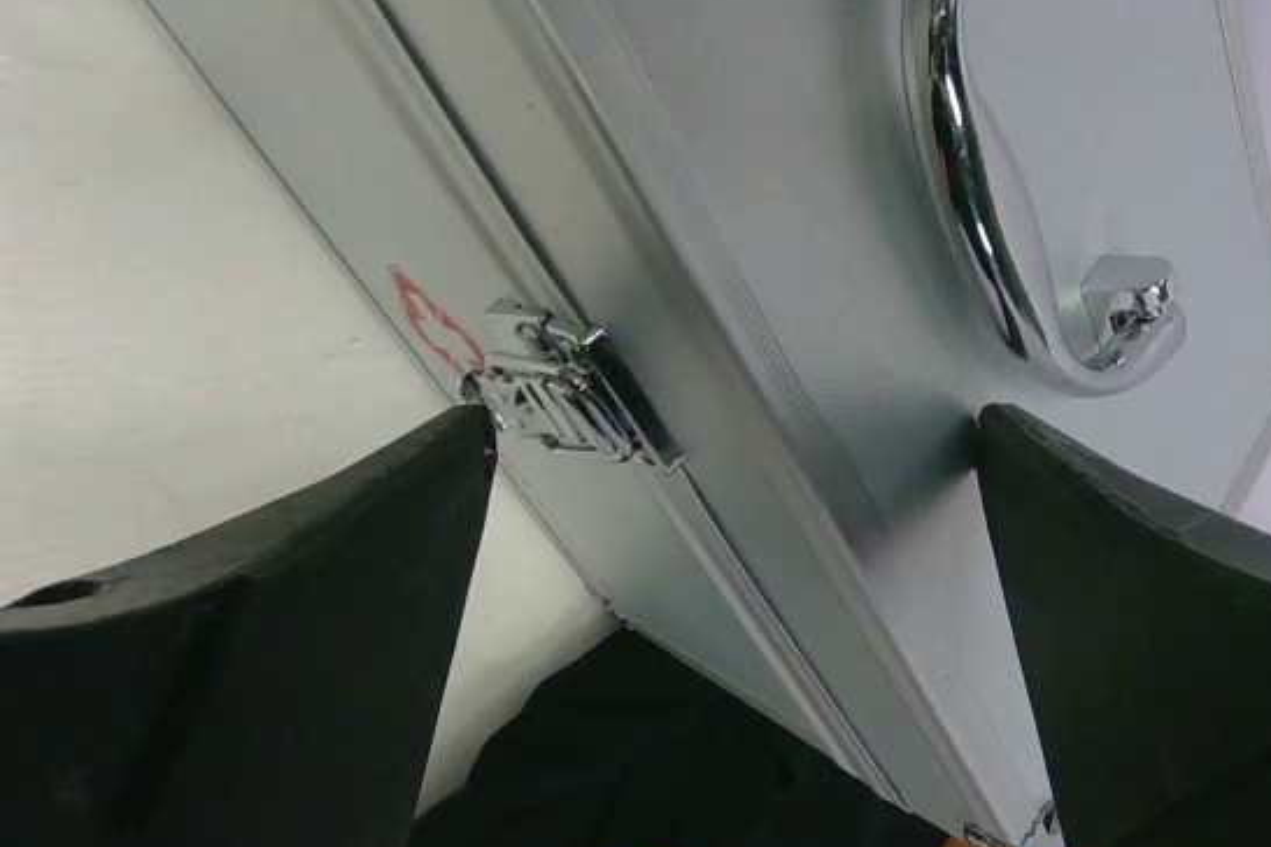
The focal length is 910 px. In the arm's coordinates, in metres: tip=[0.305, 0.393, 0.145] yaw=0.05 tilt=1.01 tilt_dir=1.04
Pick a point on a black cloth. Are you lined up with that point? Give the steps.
Black cloth: at (629, 764)
Spot straight below the gripper: (733, 422)
Gap right in the image ≈ 0.050 m, after correcting for the viewing angle (in raw pixels, the point is left of the landing spot)
Gap up in the image ≈ -0.132 m
Image right, in the arm's axes = (cos(yaw), sin(yaw)) = (cos(0.05), sin(0.05)) = (0.999, 0.050)
Image up, in the arm's axes = (-sin(yaw), cos(yaw)) = (-0.050, 0.999)
Move = gap right × image right + gap up × image up = 0.050 × (0.999, 0.050) + (-0.132) × (-0.050, 0.999) = (0.057, -0.129) m
New position = tip + move = (0.305, 0.393) + (0.057, -0.129) = (0.362, 0.264) m
Distance to move = √(0.057² + (-0.129)²) = 0.141 m
Lined up (within 0.02 m)? 0.141 ≥ 0.02, so no
